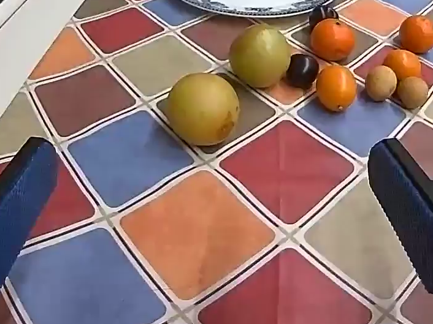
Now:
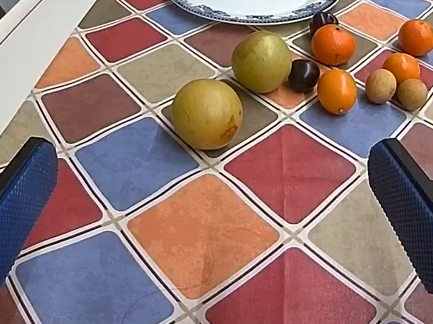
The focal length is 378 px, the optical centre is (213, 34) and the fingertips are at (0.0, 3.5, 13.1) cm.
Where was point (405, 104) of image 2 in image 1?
[405, 102]
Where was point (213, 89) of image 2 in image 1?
[210, 83]
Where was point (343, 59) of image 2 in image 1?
[342, 55]
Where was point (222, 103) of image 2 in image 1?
[219, 97]
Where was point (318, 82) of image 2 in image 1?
[316, 78]
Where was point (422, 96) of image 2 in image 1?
[422, 94]
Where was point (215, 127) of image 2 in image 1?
[211, 122]
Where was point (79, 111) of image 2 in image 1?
[73, 103]
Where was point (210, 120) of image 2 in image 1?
[206, 115]
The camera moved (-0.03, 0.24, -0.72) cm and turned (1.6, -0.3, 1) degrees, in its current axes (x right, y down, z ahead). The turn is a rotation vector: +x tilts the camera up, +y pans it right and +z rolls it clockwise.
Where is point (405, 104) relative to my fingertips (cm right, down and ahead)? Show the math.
Match in image 1: (405, 102)
Lens distortion: too large to triangulate
Estimated depth ≈ 27.6 cm
Right of the camera ≈ 15.7 cm
Down from the camera ≈ 5.7 cm
Offset = (right, down, depth) - fingertips = (15.7, 5.7, 27.6) - (0.0, 3.5, 13.1) = (15.7, 2.2, 14.5) cm
Between the fingers? no
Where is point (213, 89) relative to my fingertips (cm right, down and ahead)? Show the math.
Match in image 1: (210, 83)
Lens distortion: small
Corrected for the turn = (210, 83) rotated by (-1.6, 0.3, -1) degrees = (213, 94)
Disparity in y = 94 - 89 = 5 px, too small to triangulate
Estimated depth ≈ 24.8 cm
Right of the camera = (x - centre x) × depth / focal length = (213 - 213) × 24.8 / 378 = 0.0 cm
Down from the camera = (y - centre y) × depth / focal length = (89 - 34) × 24.8 / 378 = 3.6 cm
Offset = (right, down, depth) - fingertips = (0.0, 3.6, 24.8) - (0.0, 3.5, 13.1) = (0.0, 0.1, 11.7) cm
Between the fingers? no
